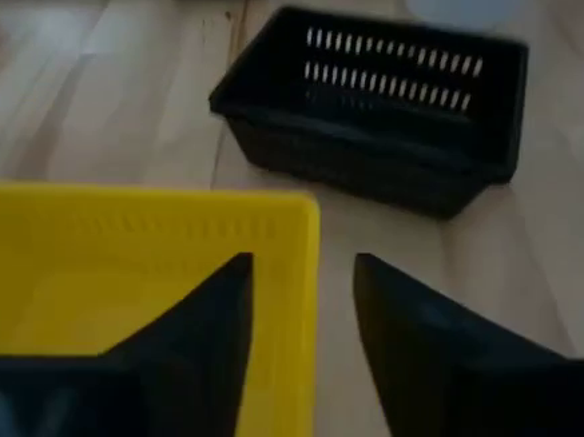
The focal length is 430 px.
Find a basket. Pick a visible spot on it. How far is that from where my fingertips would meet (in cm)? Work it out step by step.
Where the fingertips would meet: at (312, 277), depth ≈ 11.0 cm
Basket: at (370, 106), depth ≈ 30.3 cm
Forward = object depth - fingertip depth = 30.3 - 11.0 = 19.3 cm
Right of the fingertips ≈ 5.9 cm
Down from the fingertips ≈ -8.6 cm
Total distance = sqrt(forward^2 + right^2 + down^2) = sqrt(19.3^2 + 5.9^2 + (-8.6)^2) = 21.9 cm
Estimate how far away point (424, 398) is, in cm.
7.0
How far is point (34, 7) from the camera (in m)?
0.433
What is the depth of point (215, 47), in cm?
36.6
